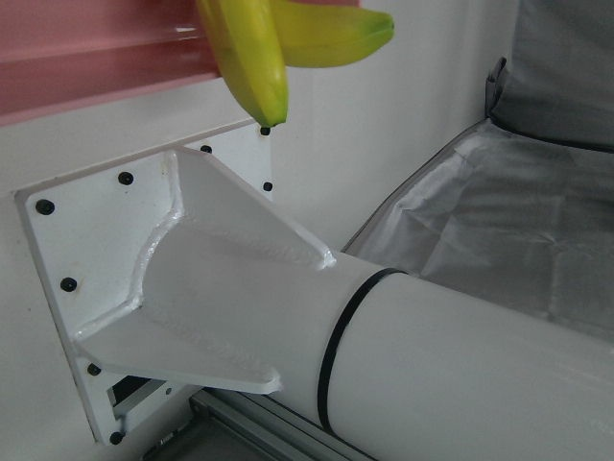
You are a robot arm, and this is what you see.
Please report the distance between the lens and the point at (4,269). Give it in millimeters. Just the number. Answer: 293
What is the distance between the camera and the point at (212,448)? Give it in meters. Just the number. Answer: 0.474
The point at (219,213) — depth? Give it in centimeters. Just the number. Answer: 35.6
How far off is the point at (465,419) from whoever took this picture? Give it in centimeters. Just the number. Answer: 23.1
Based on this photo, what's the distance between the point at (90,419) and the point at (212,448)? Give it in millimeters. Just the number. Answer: 144
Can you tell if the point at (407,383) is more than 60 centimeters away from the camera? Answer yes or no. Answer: no
